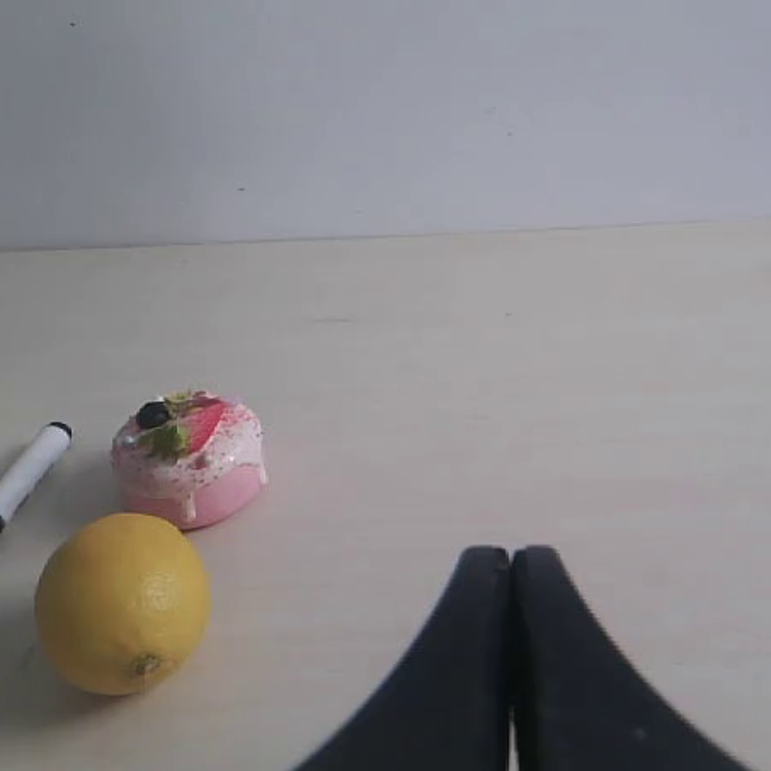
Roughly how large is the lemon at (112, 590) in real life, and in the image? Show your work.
Actual span ≈ 5.8 cm
Edges: (72, 539), (174, 670)
Apparent span = √((174 − 72)² + (670 − 539)²) = 166 px
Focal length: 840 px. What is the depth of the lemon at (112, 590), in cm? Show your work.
Depth = focal length × actual span ÷ apparent span = 840 × 5.8 ÷ 166 = 29.3 cm
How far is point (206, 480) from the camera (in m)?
0.367
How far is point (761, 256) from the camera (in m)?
0.629
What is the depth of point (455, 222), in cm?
67.4
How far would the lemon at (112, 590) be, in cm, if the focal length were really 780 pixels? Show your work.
Depth = focal length × actual span ÷ apparent span = 780 × 5.8 ÷ 166 = 27.3 cm
